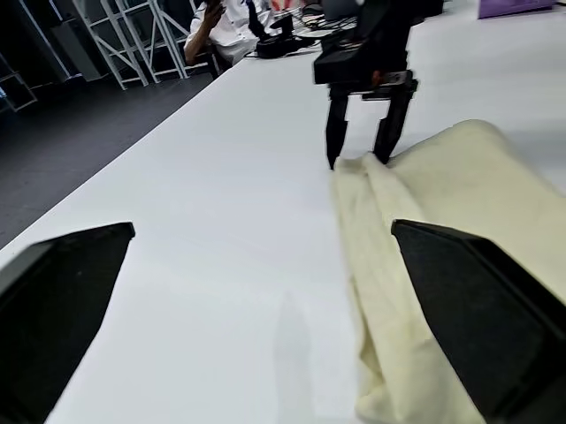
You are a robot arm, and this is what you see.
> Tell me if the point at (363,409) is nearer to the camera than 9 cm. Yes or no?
no
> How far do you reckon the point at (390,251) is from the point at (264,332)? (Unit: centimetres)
Straight line: 11.2 cm.
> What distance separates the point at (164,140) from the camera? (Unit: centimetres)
Its depth is about 52.8 cm.
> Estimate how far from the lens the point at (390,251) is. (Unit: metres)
Maybe 0.205 m.
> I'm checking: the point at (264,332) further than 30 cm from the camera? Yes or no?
no
